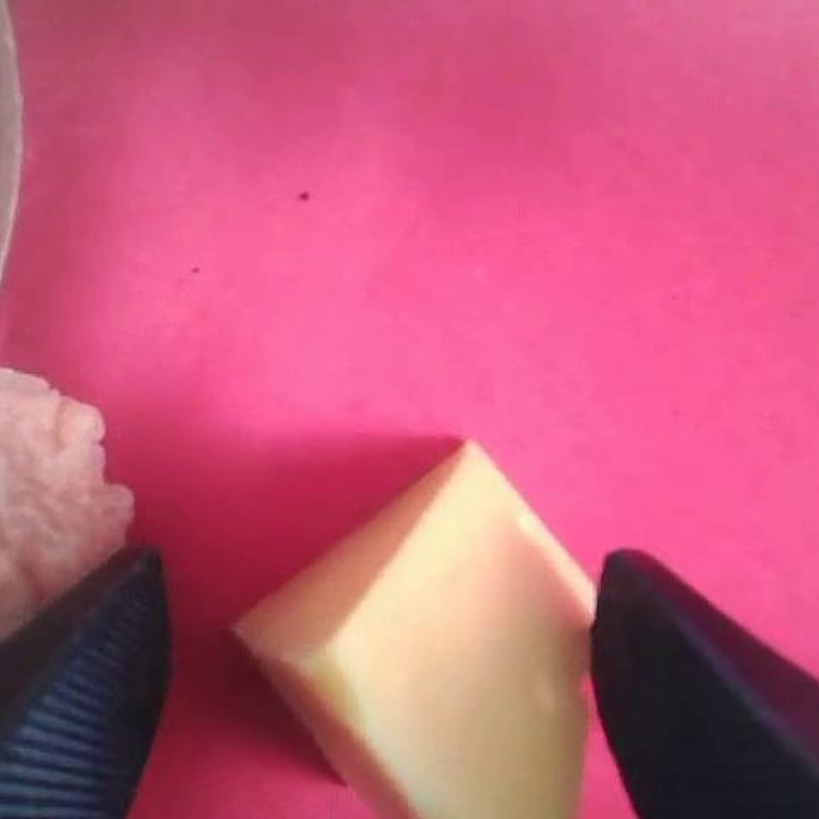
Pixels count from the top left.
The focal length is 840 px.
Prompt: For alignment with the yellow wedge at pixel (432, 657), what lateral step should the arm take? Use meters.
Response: 0.005 to the right

